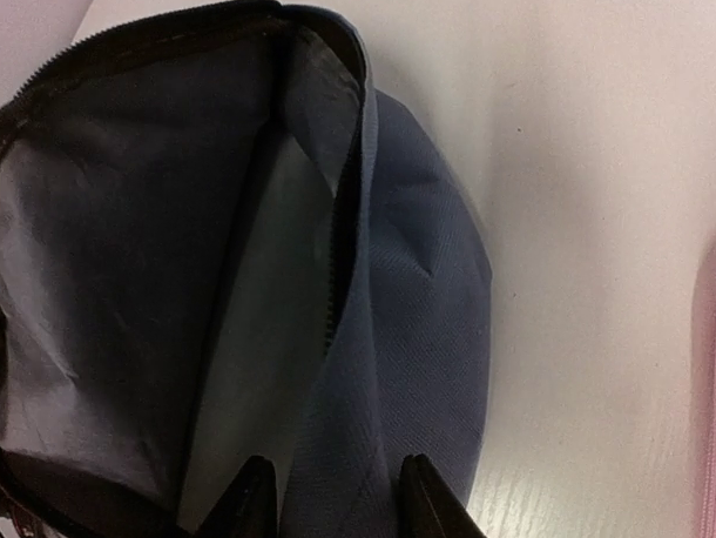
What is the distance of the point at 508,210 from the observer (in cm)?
16.0

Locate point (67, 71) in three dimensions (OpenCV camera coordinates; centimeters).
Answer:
(-11.1, -7.6, 11.4)

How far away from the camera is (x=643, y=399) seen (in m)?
0.124

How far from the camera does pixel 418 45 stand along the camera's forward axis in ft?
0.624

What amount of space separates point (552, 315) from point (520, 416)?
41 millimetres

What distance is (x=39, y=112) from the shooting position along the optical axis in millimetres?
113

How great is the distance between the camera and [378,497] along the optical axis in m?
0.074

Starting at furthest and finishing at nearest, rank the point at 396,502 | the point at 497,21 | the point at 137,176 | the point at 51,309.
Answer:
the point at 497,21, the point at 137,176, the point at 51,309, the point at 396,502

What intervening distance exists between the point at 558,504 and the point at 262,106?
21.8cm

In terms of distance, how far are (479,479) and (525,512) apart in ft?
0.082

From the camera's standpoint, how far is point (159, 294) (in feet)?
0.547

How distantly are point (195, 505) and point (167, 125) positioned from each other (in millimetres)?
195

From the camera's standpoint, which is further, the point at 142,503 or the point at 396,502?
the point at 142,503

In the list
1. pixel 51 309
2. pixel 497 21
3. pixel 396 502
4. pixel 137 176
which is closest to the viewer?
pixel 396 502

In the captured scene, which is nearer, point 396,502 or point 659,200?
point 396,502

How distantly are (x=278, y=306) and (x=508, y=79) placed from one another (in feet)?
0.501

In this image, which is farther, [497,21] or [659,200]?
[497,21]

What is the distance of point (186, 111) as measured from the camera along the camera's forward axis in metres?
0.154

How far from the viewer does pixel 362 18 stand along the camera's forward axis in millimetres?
209

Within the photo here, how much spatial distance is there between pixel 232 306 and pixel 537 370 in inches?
5.69

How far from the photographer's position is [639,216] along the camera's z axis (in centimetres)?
13.6

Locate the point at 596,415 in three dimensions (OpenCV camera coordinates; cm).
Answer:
(9.3, 5.6, 13.1)

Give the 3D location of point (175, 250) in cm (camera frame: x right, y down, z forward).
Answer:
(-8.3, -0.8, 17.2)
